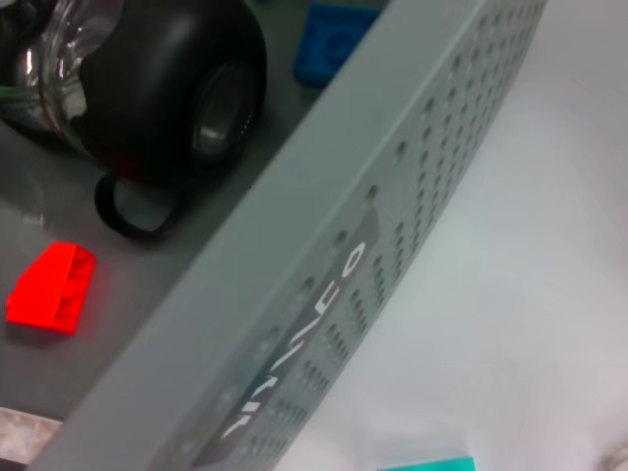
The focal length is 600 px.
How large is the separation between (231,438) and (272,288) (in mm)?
61

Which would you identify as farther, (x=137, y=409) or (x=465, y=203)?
(x=465, y=203)

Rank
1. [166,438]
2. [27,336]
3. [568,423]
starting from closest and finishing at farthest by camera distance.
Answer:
[166,438] → [568,423] → [27,336]

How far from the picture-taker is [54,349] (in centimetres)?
23.1

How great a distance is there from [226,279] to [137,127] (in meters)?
0.135

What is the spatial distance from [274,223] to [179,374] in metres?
0.019

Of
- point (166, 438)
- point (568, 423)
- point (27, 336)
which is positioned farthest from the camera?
point (27, 336)

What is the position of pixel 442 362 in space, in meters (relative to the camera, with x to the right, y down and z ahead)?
(0.047, 0.043, 0.211)

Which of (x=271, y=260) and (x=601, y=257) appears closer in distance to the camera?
(x=271, y=260)

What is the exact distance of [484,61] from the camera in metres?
0.137

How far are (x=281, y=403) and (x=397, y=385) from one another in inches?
3.27

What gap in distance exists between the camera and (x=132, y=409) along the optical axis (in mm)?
63

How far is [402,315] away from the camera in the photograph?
0.714ft

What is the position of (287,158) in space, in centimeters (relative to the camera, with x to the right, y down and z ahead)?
(-0.2, -0.9, 7.0)

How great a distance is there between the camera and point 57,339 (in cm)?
23.2

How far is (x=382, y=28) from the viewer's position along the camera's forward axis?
74mm

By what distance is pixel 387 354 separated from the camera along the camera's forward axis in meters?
0.214

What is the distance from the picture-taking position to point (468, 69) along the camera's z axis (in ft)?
0.409

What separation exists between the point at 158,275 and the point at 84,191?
2.01 inches

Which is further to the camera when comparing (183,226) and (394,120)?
(183,226)

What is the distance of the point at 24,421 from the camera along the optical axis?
0.213 metres

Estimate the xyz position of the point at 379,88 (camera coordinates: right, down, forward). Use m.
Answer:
(0.009, -0.018, 0.071)
